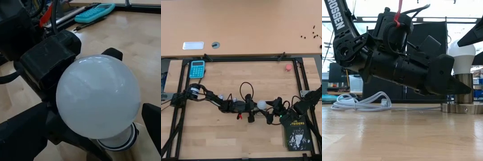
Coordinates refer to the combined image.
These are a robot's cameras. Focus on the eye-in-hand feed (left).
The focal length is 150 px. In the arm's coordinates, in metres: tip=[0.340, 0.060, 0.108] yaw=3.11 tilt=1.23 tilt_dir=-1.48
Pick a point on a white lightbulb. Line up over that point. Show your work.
White lightbulb: at (96, 96)
Where the gripper would land: (96, 106)
Error right in the image ≈ 0.005 m
Error up in the image ≈ -0.010 m (as if seen from straight overhead; perspective puts the point's pixel above the landing spot)
Image right, in the arm's axes = (cos(yaw), sin(yaw)) = (cos(3.11), sin(3.11)) = (-1.000, 0.032)
Image up, in the arm's axes = (-sin(yaw), cos(yaw)) = (-0.032, -1.000)
Move = error right × image right + error up × image up = 0.005 × (-1.000, 0.032) + (-0.010) × (-0.032, -1.000) = (-0.005, 0.010) m
New position = tip + move = (0.340, 0.060) + (-0.005, 0.010) = (0.335, 0.070) m
Length of the move = √((-0.005)² + 0.010²) = 0.011 m
Lined up already (within 0.02 m)? 0.011 < 0.02, so yes
